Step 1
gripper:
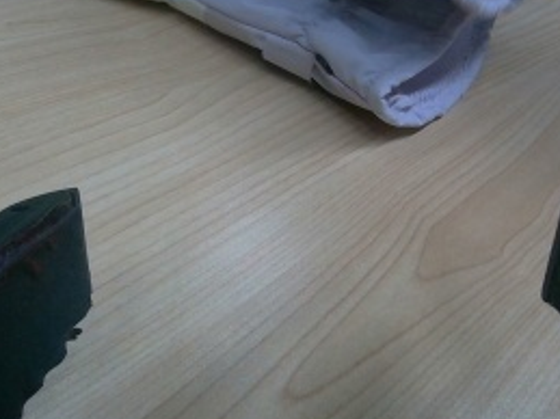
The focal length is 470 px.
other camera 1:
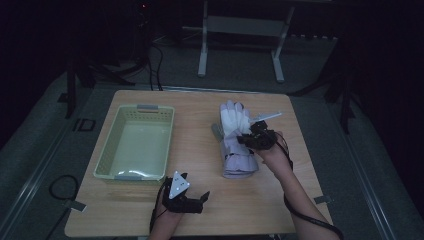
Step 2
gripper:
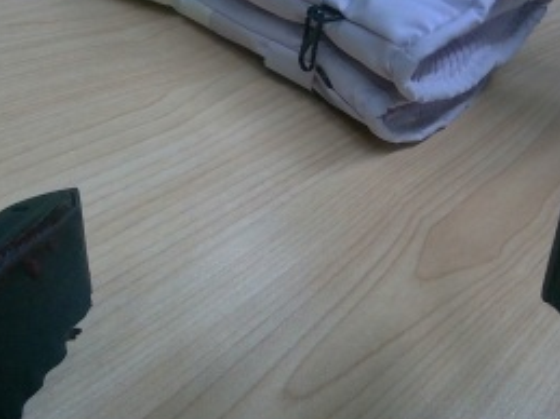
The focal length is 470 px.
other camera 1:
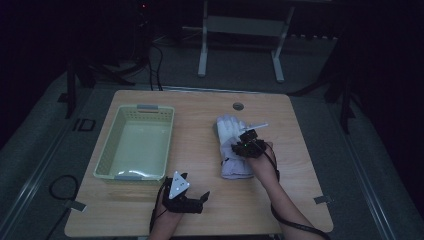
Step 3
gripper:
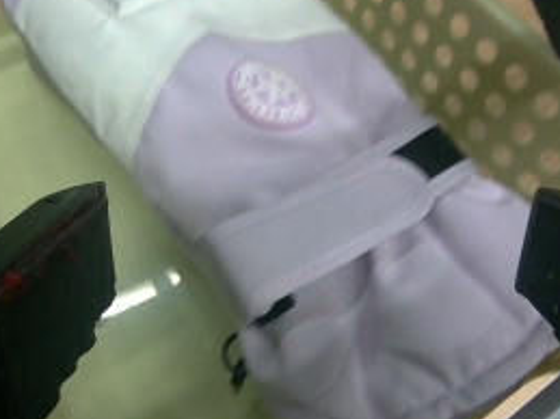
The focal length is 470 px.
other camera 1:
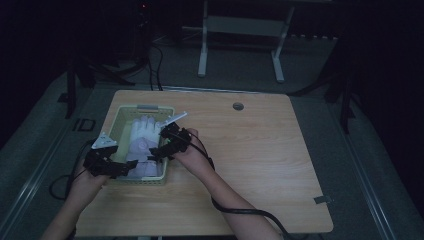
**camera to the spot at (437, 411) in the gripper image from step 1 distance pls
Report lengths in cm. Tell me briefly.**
Somewhere near 12.4 cm.

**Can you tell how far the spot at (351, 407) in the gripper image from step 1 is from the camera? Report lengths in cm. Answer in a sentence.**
The spot at (351, 407) in the gripper image from step 1 sits about 12.2 cm away.

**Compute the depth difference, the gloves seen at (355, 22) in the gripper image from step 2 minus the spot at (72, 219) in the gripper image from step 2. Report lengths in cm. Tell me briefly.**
by 10.4 cm

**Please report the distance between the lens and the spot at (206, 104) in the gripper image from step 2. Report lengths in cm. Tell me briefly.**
Approximately 20.5 cm.

